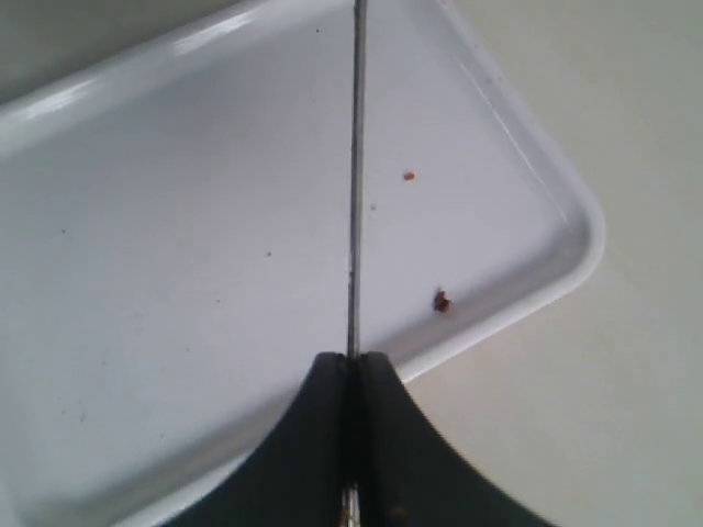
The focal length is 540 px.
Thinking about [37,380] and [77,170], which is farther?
[77,170]

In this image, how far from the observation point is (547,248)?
8.97 inches

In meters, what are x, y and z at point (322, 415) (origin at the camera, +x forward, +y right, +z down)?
(0.088, -0.004, 0.028)

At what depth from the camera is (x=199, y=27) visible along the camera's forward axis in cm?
26.3

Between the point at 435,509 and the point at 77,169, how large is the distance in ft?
0.778

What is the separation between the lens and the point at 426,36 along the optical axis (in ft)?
0.871

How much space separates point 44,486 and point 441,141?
0.698 ft

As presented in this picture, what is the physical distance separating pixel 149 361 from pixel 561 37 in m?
0.242

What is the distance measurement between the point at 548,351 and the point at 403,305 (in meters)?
0.060

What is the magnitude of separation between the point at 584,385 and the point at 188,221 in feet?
0.581

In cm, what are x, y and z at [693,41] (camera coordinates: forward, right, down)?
(26.7, 16.9, -9.8)

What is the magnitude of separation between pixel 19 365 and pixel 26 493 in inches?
1.94

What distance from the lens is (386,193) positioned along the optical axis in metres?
0.239

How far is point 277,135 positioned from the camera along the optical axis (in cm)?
25.0

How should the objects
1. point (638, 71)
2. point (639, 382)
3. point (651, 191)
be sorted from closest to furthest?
point (639, 382), point (651, 191), point (638, 71)

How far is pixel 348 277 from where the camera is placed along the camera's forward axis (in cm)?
22.7

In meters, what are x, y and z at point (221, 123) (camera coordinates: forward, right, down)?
(0.254, -0.060, -0.055)

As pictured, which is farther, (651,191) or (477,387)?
(651,191)

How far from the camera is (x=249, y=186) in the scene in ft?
0.795

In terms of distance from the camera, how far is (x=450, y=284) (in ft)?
0.736

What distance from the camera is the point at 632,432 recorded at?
207 mm

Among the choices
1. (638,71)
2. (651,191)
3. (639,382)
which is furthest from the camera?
(638,71)

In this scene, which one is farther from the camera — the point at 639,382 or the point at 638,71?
the point at 638,71
